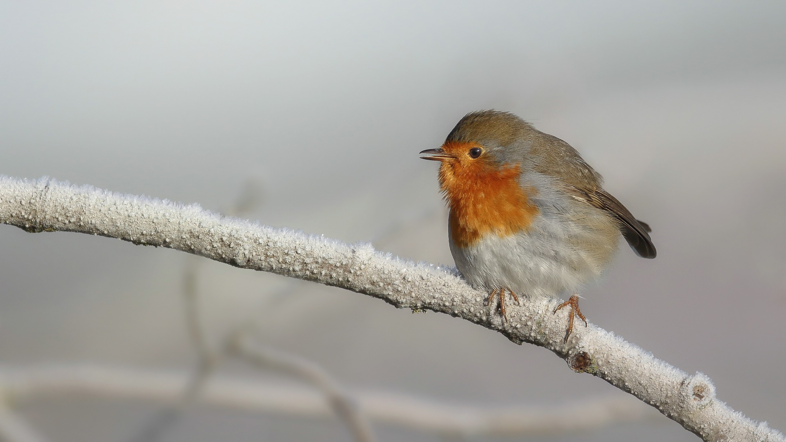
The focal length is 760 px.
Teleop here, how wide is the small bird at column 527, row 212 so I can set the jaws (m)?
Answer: 0.080 m.
